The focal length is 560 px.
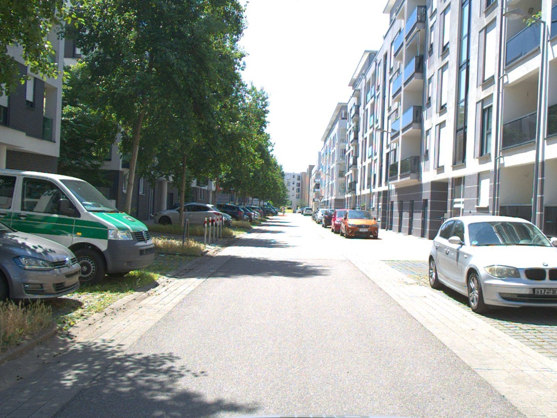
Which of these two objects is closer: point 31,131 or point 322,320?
point 322,320

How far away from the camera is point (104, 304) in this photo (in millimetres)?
8456

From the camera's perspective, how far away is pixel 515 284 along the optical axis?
312 inches

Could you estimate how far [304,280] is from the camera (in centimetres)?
1185

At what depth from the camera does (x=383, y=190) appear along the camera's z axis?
152 feet

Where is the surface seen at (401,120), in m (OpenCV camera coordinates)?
(8.06, -5.56, 36.69)

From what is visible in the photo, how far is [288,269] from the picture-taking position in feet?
45.4

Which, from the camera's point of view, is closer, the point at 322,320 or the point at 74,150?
the point at 322,320

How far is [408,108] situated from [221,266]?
25229 millimetres

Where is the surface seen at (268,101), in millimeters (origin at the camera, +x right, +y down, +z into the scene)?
(-939, -9467, 52218)

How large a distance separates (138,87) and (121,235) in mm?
7223

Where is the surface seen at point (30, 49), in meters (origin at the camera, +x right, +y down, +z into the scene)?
(-3.91, -2.39, 8.95)

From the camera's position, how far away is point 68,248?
850 centimetres

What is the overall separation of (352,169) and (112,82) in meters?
50.0

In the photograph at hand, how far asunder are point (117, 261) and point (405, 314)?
5.14 meters

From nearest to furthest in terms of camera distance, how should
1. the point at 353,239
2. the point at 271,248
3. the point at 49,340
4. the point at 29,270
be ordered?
the point at 49,340 → the point at 29,270 → the point at 271,248 → the point at 353,239

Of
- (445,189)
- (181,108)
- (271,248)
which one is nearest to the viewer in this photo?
(181,108)

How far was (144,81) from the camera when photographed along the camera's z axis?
16569 millimetres

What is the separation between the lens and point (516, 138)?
2022 centimetres

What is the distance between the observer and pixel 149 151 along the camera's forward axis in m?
19.4

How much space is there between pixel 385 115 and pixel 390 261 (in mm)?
31264

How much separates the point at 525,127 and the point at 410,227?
15.9 m

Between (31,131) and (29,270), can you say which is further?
(31,131)
